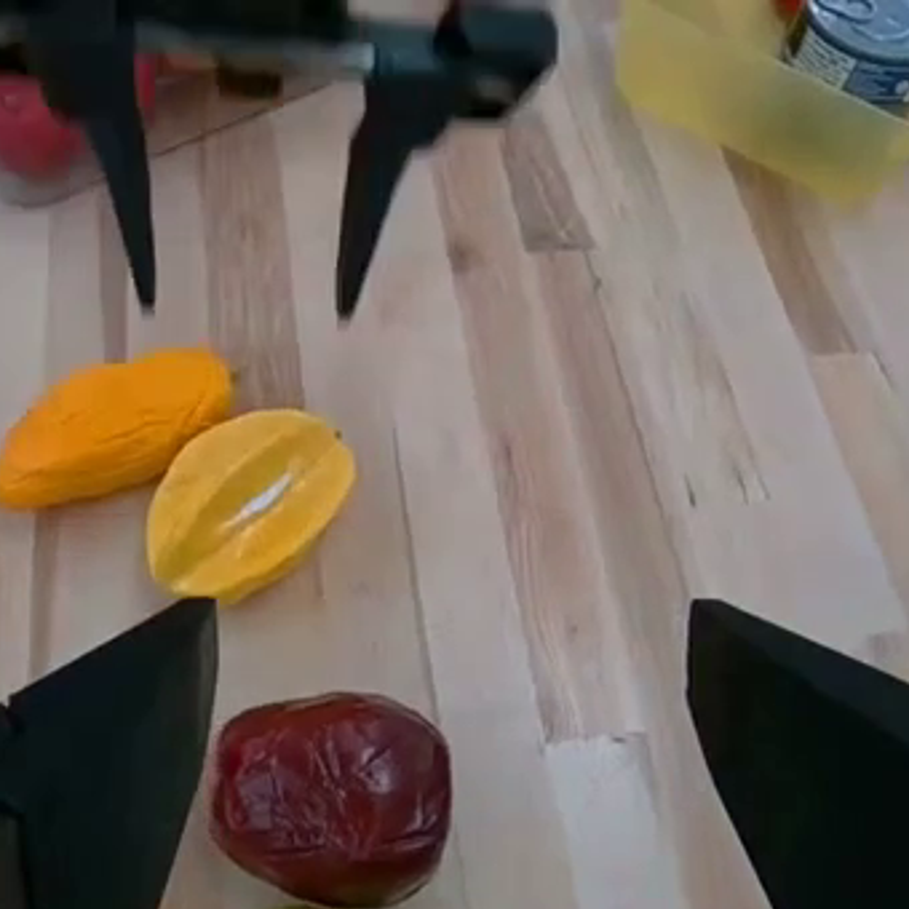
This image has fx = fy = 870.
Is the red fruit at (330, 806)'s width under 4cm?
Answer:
nope
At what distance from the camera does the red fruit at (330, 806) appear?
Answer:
0.296m
